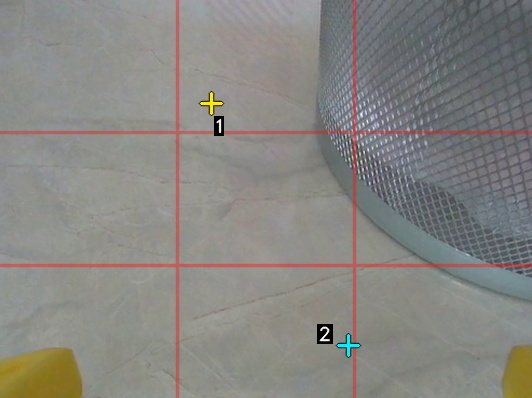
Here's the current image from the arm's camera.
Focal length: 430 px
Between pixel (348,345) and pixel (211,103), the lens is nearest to pixel (348,345).
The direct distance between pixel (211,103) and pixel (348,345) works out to 15.2 centimeters.
